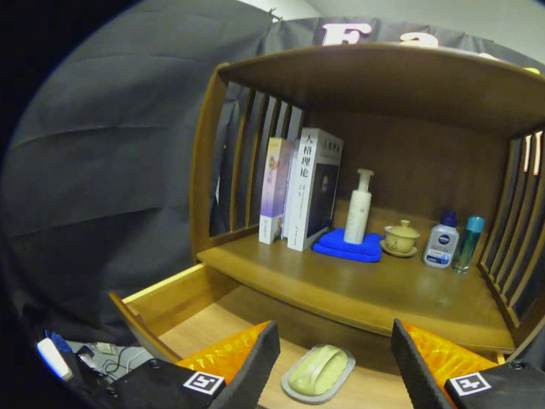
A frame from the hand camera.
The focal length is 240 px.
Check whether the camera can see a white pump bottle.
Yes.
Where in the image do you see a small lidded cup, and how far from the camera (in cm)?
[402, 237], 41.4 centimetres
Determine the additional camera distance of the point at [186, 158] over the point at [479, 142]. (in cm)
55.8 centimetres.
What's the distance from my viewpoint to the blue cloth in cm?
42.4 centimetres.
Depth estimate for the point at [515, 333], please. (in cm)
12.8 centimetres.
Can you see a grey oval dish?
Yes.
